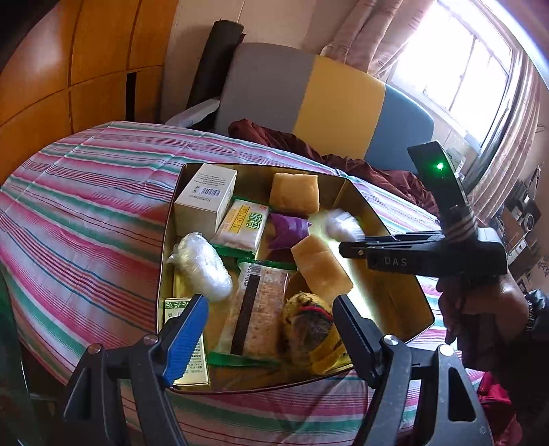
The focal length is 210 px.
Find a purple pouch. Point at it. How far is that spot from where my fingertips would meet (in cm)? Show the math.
Where the fingertips would meet: at (269, 294), depth ≈ 13.1 cm
Purple pouch: at (290, 230), depth ≈ 24.4 cm
Forward = object depth - fingertip depth = 24.4 - 13.1 = 11.3 cm
Right of the fingertips ≈ 2.4 cm
Down from the fingertips ≈ -4.6 cm
Total distance = √(forward² + right² + down²) = √(11.3² + 2.4² + (-4.6)²) = 12.4 cm
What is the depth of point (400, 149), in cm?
86.8
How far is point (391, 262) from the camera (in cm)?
13.6
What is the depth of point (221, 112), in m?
0.85
